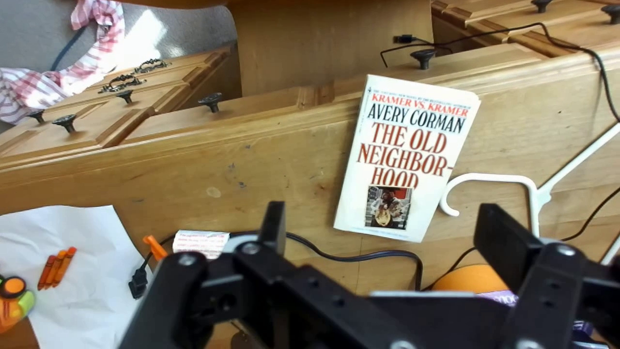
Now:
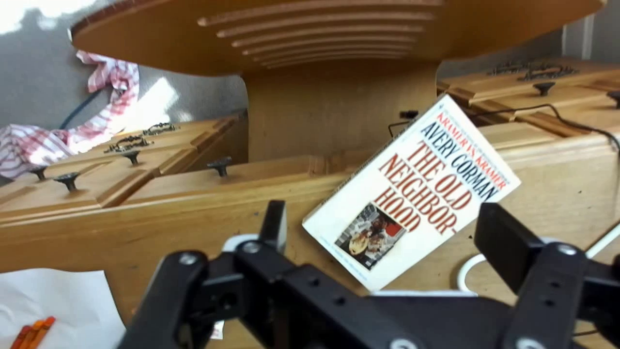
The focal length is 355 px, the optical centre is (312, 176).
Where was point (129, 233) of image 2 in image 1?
[130, 170]
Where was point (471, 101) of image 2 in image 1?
[467, 21]
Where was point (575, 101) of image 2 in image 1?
[570, 18]
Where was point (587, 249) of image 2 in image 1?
[564, 167]
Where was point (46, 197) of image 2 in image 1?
[48, 140]
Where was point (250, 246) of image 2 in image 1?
on the gripper
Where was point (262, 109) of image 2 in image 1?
[252, 40]
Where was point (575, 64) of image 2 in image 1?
out of view
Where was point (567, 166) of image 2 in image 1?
[548, 87]
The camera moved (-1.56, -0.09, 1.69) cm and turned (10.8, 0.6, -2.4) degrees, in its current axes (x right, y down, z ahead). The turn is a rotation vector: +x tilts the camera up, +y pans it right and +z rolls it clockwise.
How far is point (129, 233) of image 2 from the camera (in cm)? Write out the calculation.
Match in image 1: (130, 170)
Lens distortion: small
With the camera's turn undone = (130, 170) rotated by (-10.8, -0.6, 2.4) degrees = (122, 230)
Shift in x = 122 - 129 = -7 px, too small to triangulate
Depth by eye ≈ 37.8 cm
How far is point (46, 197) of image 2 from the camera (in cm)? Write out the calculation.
Match in image 1: (48, 140)
Lens distortion: small
With the camera's turn undone = (48, 140) rotated by (-10.8, -0.6, 2.4) degrees = (44, 196)
Shift in x = 44 - 46 = -2 px, too small to triangulate
Depth by eye ≈ 47.8 cm
